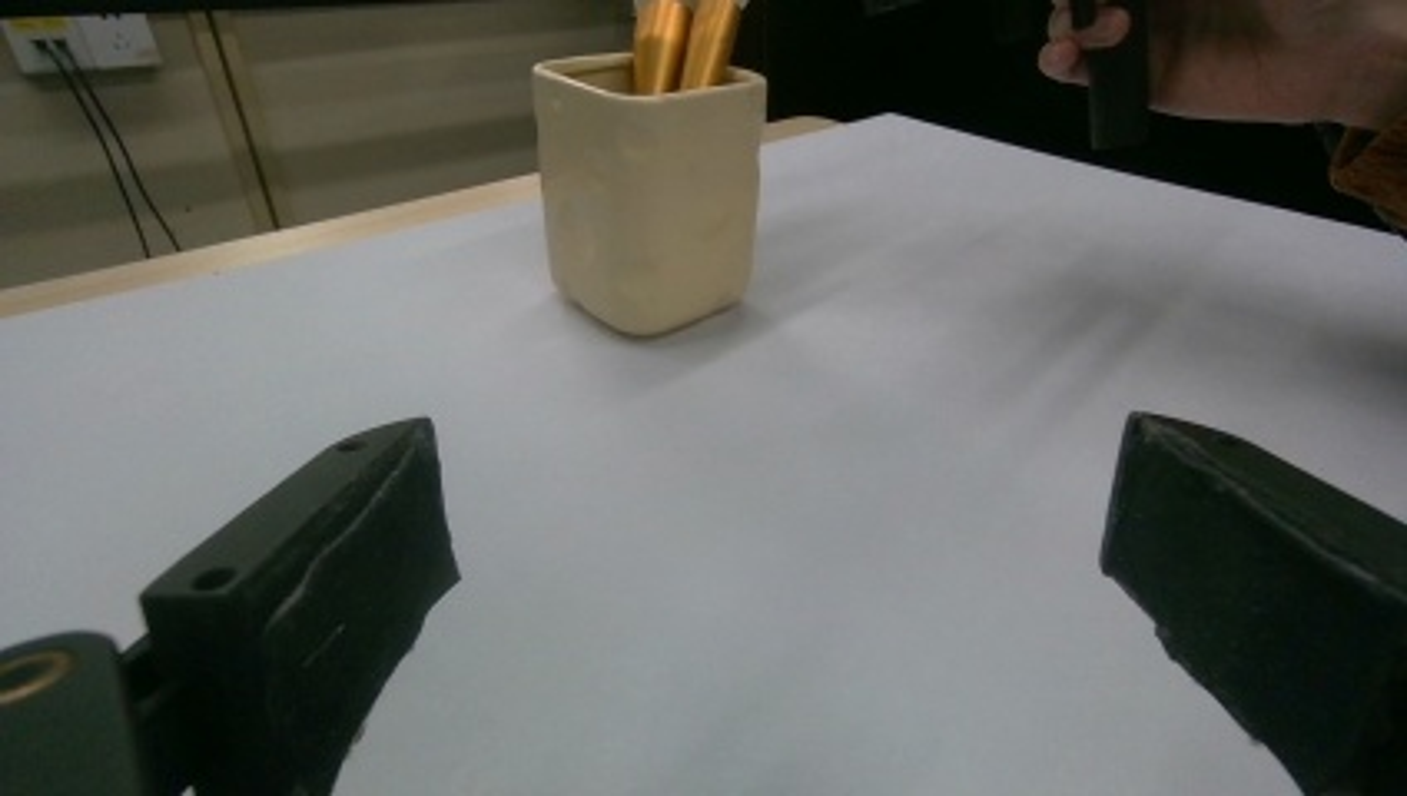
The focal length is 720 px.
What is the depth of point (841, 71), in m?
1.262
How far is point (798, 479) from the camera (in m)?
0.260
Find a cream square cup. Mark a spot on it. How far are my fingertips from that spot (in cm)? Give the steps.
Where the fingertips would meet: at (765, 446), depth ≈ 11.4 cm
Cream square cup: at (652, 187), depth ≈ 28.7 cm
Ahead = object depth - fingertip depth = 28.7 - 11.4 = 17.3 cm
Right of the fingertips ≈ -3.1 cm
Down from the fingertips ≈ -9.2 cm
Straight-line distance = √(ahead² + right² + down²) = √(17.3² + (-3.1)² + (-9.2)²) = 19.8 cm
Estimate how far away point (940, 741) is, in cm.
18.1
